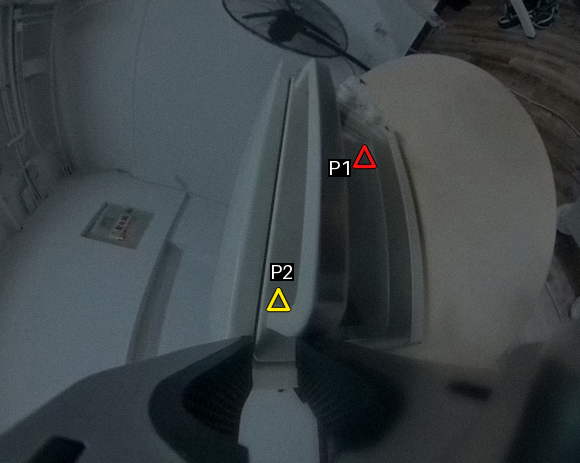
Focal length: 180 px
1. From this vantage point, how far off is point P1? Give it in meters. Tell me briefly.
The camera is 0.269 metres from point P1.
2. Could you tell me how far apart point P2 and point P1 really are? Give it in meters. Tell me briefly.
It comes to 0.260 metres.
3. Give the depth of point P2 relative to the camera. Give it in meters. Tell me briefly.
It's roughly 0.116 metres from the lens.
